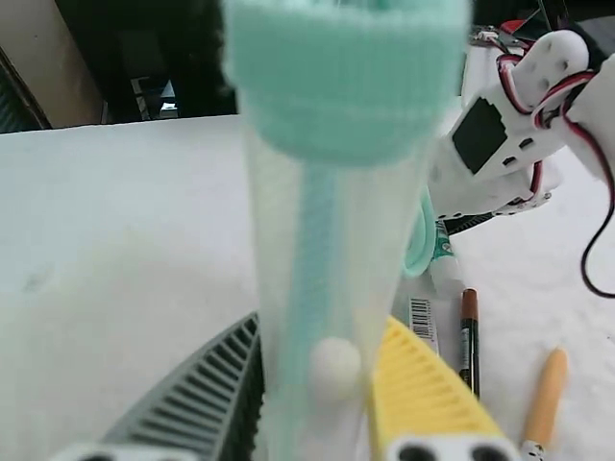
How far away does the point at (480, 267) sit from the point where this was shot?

The point at (480, 267) sits about 30.8 centimeters away.

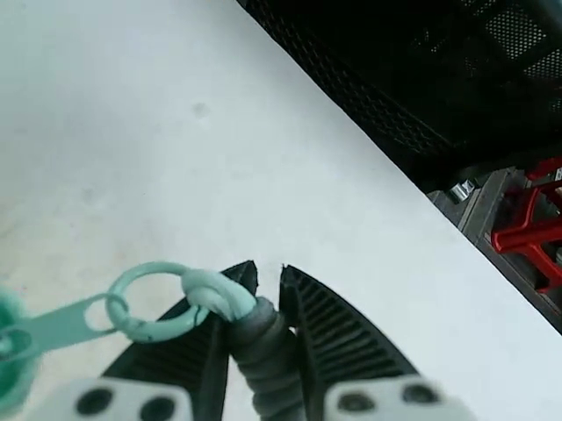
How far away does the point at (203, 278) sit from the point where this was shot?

The point at (203, 278) sits about 11.6 centimeters away.

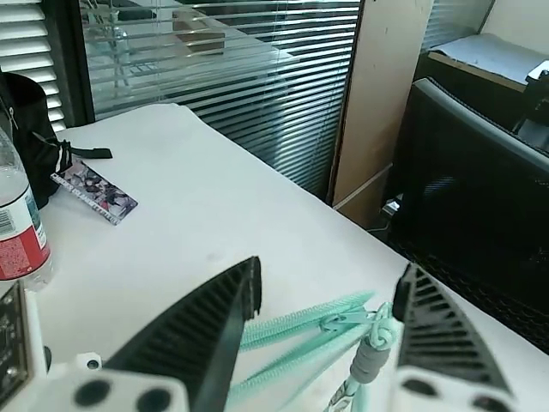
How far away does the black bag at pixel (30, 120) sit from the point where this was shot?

The black bag at pixel (30, 120) sits about 44.4 centimeters away.

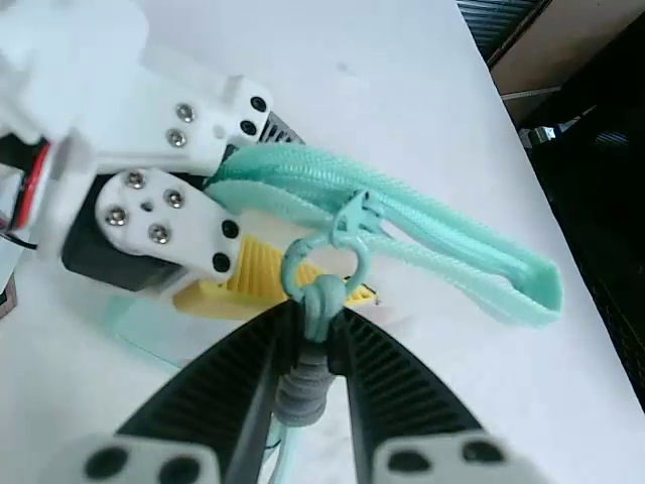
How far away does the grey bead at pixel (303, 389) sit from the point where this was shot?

The grey bead at pixel (303, 389) sits about 14.4 centimeters away.

